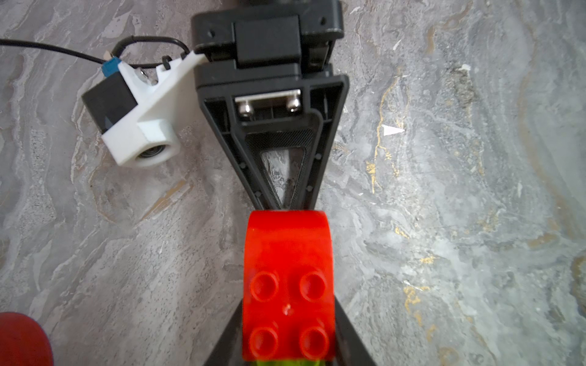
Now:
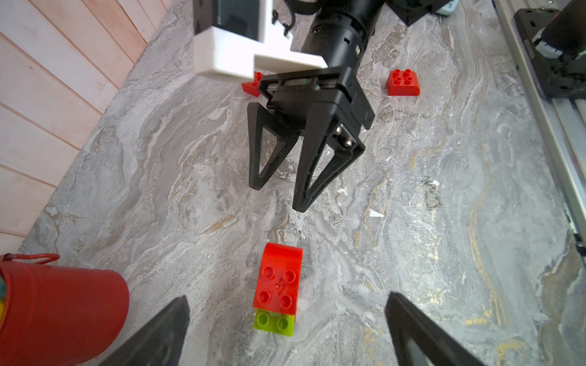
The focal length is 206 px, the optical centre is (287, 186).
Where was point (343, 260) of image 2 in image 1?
[358, 206]
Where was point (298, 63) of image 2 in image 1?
moved
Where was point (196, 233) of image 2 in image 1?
[132, 221]
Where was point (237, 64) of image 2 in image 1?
moved
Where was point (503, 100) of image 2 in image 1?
out of view
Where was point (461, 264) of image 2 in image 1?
[514, 172]
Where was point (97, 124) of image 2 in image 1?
out of view
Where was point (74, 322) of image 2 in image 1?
out of view
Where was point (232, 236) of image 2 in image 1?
[188, 212]
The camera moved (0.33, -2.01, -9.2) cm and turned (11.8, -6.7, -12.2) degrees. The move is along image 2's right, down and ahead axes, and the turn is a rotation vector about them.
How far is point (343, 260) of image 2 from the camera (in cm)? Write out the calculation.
Match in image 1: (358, 206)
Lens distortion: small
Corrected for the turn = (358, 206) rotated by (-11.8, 6.7, 12.2) degrees = (379, 271)
Parallax in x = 379 − 343 = 36 px
Pixels from centre = 379 − 287 = 92 px
Depth = (focal length × move right − pixels from centre × move ahead) ÷ parallax = (206 × 0.33 − 92 × (-9.2)) ÷ 36 = (67.98 − (-846.4)) ÷ 36 = 914.38 ÷ 36 = 25.4 cm
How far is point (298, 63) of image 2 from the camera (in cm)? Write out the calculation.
Match in image 1: it moved, so can't triangulate
Depth by eye ≈ 13.6 cm
